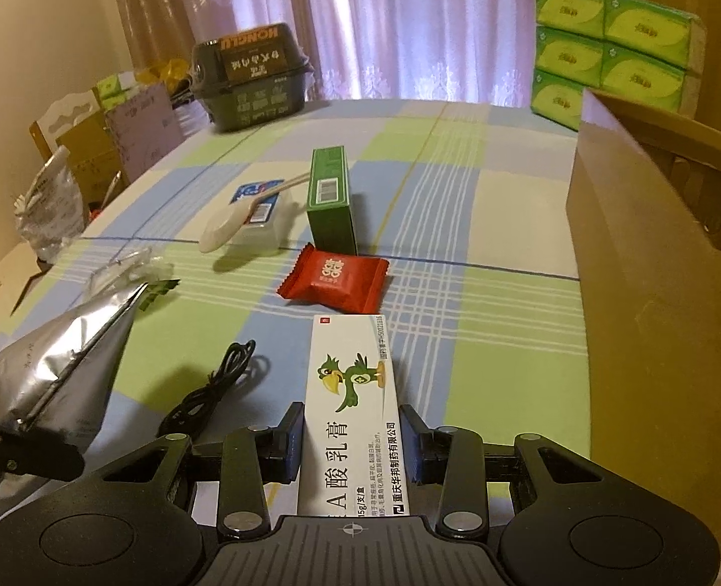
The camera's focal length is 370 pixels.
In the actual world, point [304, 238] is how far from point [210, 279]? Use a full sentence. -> Measured in 3D, the distance from point [304, 238] to point [210, 279] is 9.0 centimeters.
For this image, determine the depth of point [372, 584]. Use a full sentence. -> In this image, the depth of point [372, 584] is roughly 4.0 centimeters.
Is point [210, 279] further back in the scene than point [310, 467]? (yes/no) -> Yes.
